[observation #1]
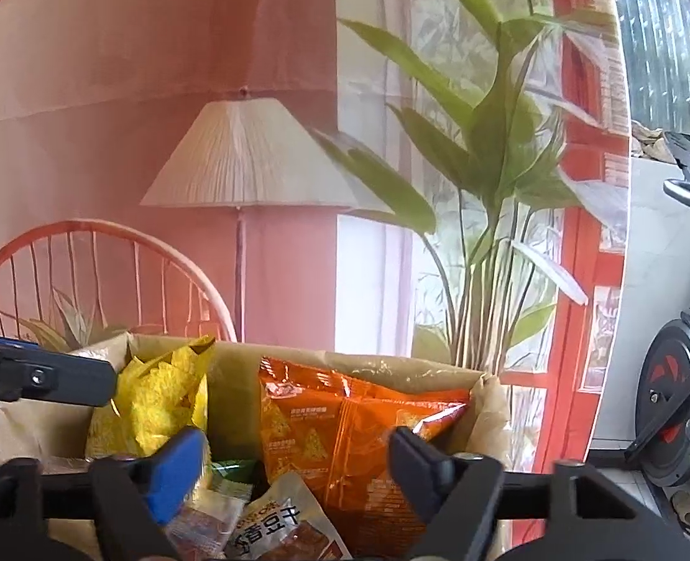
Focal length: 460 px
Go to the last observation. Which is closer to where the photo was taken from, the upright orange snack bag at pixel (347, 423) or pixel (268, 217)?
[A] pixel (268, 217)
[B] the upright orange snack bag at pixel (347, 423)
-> B
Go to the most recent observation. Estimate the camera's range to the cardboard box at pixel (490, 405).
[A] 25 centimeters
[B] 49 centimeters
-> A
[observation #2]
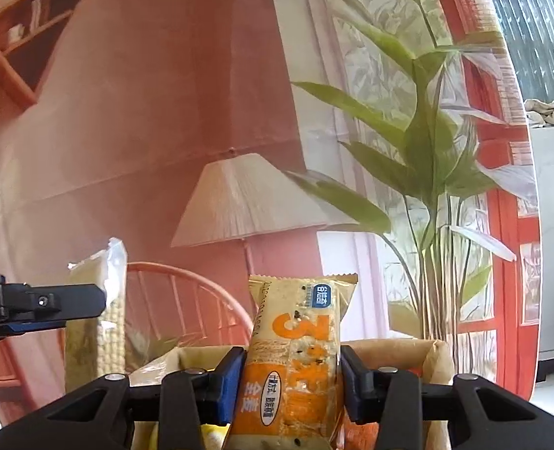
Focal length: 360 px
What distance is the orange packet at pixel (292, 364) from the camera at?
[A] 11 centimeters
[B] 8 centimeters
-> A
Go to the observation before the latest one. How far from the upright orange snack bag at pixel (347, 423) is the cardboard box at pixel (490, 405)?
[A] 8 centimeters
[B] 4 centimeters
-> A
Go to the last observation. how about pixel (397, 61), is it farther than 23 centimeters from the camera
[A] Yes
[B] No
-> A
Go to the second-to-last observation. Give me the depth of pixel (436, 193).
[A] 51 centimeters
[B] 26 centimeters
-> A
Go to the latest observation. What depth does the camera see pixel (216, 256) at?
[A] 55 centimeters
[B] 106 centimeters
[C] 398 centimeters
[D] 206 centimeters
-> A
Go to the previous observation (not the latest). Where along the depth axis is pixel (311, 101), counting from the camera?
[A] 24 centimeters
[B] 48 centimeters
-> B
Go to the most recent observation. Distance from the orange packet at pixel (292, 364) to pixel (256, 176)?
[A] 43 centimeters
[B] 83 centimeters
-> A
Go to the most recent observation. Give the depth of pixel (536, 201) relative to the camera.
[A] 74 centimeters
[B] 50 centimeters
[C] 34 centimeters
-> B
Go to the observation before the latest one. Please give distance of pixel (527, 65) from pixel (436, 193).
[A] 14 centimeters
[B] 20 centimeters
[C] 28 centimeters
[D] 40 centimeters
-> B
